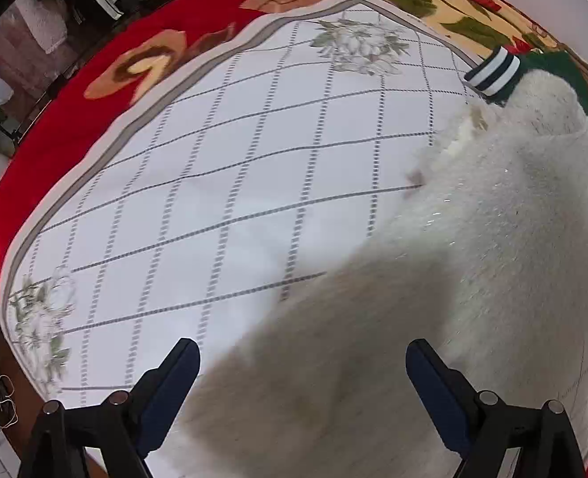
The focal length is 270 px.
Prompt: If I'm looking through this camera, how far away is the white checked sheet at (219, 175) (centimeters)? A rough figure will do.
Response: approximately 22 cm

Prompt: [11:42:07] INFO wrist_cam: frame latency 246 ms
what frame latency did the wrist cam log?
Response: 246 ms

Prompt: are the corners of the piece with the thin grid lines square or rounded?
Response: rounded

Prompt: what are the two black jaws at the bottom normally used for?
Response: They're for gripping and picking up objects.

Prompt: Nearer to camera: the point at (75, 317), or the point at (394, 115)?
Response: the point at (75, 317)

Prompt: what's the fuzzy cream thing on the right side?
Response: a fluffy fabric item, likely a garment

